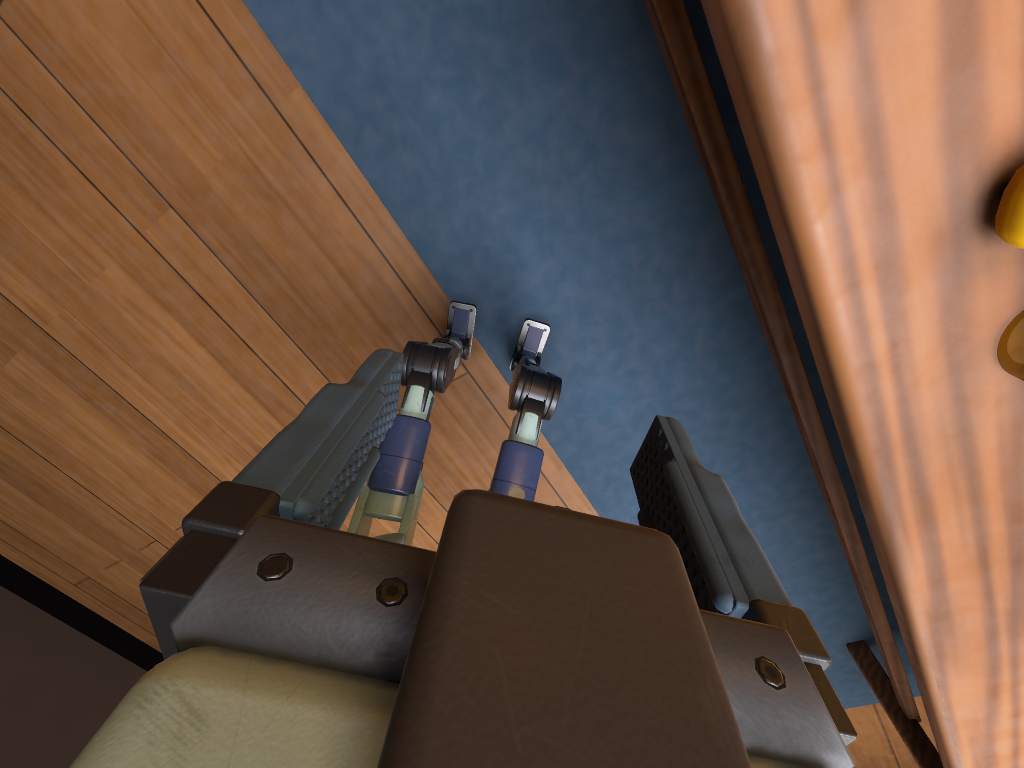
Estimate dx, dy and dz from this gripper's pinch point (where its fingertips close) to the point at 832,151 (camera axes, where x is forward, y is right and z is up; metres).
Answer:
(0.092, 0.190, 0.152)

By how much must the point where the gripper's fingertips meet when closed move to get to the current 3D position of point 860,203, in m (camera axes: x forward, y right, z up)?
(0.104, 0.217, 0.126)

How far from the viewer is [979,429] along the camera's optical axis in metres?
0.332

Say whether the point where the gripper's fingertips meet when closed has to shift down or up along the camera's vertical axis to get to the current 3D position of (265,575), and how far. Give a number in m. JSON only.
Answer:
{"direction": "down", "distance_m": 0.016}

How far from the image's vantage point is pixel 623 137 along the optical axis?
88.3 centimetres

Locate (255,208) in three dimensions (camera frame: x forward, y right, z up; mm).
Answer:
(1017, -634, 434)

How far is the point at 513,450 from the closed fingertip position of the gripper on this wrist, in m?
0.508

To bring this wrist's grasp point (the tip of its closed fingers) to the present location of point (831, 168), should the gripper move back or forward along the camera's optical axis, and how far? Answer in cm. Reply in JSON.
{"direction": "forward", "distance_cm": 9.6}

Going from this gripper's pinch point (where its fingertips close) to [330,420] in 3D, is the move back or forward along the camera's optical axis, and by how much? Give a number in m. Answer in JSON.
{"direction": "back", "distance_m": 0.051}

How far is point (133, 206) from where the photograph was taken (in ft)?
3.400

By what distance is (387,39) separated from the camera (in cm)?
83.2

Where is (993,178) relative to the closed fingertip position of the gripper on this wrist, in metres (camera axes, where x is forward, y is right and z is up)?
(0.092, 0.288, 0.136)

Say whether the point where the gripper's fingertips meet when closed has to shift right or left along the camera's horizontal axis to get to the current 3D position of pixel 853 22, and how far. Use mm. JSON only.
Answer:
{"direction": "right", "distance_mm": 179}

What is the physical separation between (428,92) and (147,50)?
0.607 meters

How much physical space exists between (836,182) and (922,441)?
0.776ft

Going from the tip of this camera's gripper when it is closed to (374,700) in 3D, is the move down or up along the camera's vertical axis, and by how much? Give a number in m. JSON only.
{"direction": "down", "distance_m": 0.027}

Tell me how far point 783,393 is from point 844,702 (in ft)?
5.754

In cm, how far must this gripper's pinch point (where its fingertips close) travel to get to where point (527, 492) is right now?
50.4

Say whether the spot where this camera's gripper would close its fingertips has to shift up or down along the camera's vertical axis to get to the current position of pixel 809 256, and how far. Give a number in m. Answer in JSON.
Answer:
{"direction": "up", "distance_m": 0.099}

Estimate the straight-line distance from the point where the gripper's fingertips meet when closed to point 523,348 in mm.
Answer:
940
